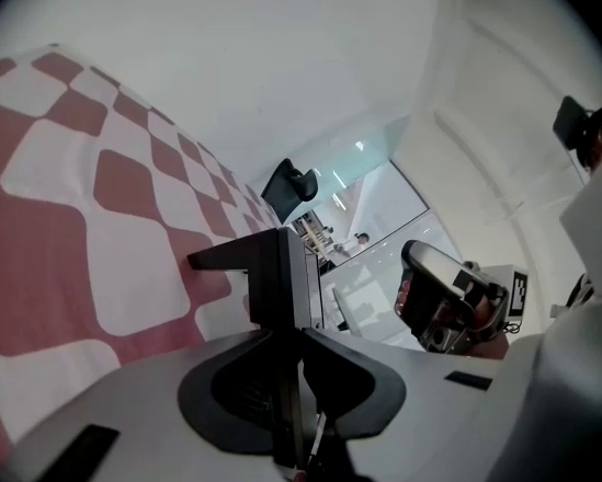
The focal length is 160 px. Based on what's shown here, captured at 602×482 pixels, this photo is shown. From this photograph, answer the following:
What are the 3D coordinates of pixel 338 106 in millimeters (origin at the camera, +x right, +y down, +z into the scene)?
(285, -976, 1026)

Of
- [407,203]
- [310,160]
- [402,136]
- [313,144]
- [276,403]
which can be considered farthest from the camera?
[407,203]

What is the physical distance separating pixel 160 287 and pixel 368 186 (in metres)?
2.50

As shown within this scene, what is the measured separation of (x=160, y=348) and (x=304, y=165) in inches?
63.01

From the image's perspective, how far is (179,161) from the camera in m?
0.21

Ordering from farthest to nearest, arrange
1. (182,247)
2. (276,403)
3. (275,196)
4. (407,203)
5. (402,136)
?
(407,203)
(402,136)
(275,196)
(182,247)
(276,403)

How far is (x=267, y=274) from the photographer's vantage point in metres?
0.10

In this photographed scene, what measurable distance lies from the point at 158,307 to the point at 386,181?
255.9cm

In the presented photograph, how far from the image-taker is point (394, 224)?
2.09 m

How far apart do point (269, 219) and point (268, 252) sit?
1.496 ft

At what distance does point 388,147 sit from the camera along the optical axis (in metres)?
1.76

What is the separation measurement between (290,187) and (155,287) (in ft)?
3.68

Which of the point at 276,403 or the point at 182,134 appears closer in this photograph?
the point at 276,403

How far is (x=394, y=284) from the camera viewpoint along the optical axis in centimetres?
198.4

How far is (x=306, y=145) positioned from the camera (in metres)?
1.25

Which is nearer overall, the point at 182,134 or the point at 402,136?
the point at 182,134

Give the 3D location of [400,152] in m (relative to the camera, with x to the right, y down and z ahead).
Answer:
(1.381, -1.217, 1.994)

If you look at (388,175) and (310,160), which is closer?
(310,160)

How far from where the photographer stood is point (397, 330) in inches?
75.25

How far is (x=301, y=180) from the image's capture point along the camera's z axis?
1.03 metres

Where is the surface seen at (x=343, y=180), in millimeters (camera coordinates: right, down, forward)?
(551, -779, 2053)

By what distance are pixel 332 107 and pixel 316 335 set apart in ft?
4.59

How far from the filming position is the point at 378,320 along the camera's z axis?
6.587ft
